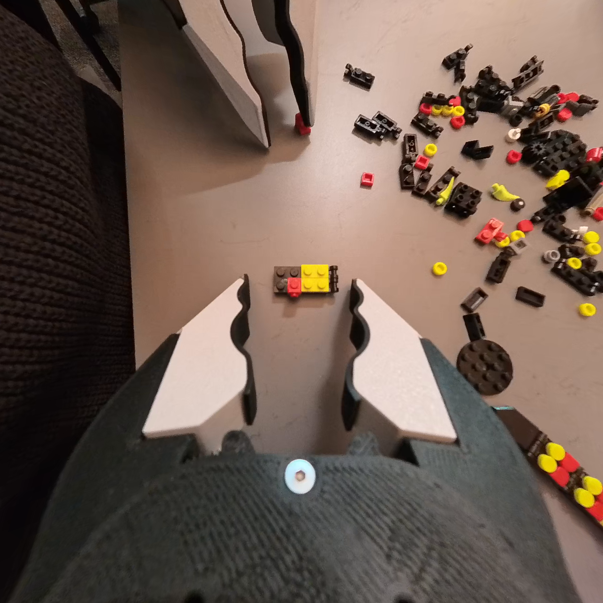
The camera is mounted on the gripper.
Operator: Does point [152, 6] appear deeper in the image than point [331, 585]? (Y/N)
Robot: Y.
Operator: Camera distance of point [107, 370]?
Robot: 144mm.
Operator: Distance between point [585, 231] and point [107, 370] please
Robot: 314mm.
